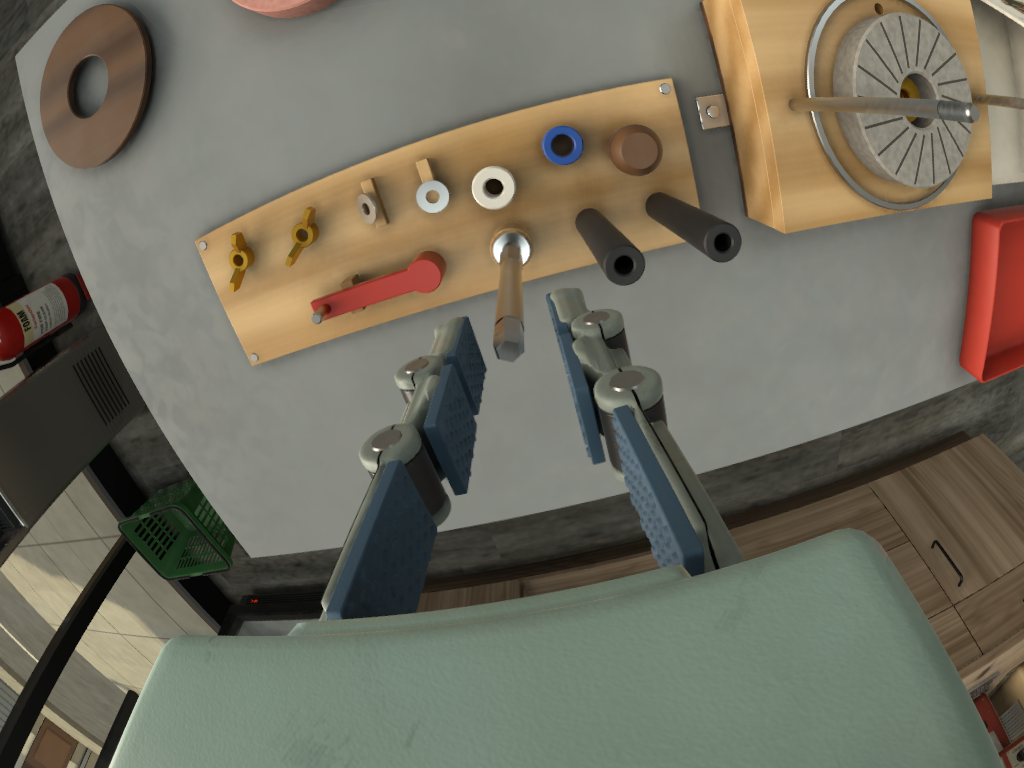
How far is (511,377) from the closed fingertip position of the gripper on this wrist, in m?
0.22

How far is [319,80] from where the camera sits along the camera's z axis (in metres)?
0.28

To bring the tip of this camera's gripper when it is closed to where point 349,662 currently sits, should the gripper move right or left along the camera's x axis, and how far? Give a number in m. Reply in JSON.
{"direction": "left", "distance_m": 0.019}

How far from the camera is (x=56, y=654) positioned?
92.0 cm

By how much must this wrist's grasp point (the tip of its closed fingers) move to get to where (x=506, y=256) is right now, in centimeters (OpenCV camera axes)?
(-0.4, -6.2, 10.1)

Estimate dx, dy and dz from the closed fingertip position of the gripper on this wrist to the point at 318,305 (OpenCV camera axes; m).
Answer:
(-0.137, -0.045, 0.156)

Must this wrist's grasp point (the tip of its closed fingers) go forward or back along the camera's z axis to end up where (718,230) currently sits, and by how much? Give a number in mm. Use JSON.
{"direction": "forward", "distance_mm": 41}

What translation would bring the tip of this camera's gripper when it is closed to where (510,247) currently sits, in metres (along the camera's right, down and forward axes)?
(-0.002, -0.072, 0.119)

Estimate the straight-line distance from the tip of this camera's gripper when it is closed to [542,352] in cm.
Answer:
21.0

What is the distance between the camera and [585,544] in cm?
159.3

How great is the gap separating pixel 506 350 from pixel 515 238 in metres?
0.15

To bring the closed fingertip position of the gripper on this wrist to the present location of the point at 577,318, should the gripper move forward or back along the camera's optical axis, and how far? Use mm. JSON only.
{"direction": "back", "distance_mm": 20}

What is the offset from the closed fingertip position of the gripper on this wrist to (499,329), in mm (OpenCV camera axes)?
(-6, -11, 11)

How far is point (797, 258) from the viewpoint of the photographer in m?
0.34

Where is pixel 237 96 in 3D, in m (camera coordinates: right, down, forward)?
(-0.199, -0.209, 0.279)

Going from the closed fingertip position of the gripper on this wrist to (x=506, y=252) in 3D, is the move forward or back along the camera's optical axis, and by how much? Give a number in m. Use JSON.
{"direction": "forward", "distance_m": 0.110}

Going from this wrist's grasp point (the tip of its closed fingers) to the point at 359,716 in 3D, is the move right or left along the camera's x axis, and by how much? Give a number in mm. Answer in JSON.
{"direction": "left", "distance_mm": 16}

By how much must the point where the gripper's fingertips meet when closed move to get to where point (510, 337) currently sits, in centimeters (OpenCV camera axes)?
(-0.2, -0.7, 0.2)
